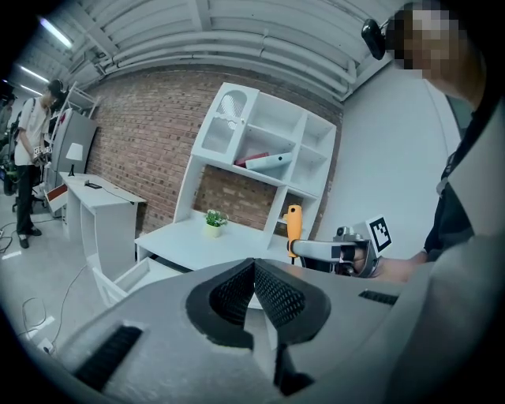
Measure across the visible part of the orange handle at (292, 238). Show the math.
Real span ≈ 9.0 cm
Edges: (292, 205), (292, 257)
Apparent span = 257 - 205 = 52 px
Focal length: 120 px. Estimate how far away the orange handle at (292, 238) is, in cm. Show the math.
Depth = focal length · real span / apparent span = 120 · 9.0 / 52 = 20.8 cm
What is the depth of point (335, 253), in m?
0.150
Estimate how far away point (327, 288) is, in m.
0.048
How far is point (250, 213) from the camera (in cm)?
111.5
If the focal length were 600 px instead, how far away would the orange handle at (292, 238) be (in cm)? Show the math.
Depth = focal length · real span / apparent span = 600 · 9.0 / 52 = 103.8 cm
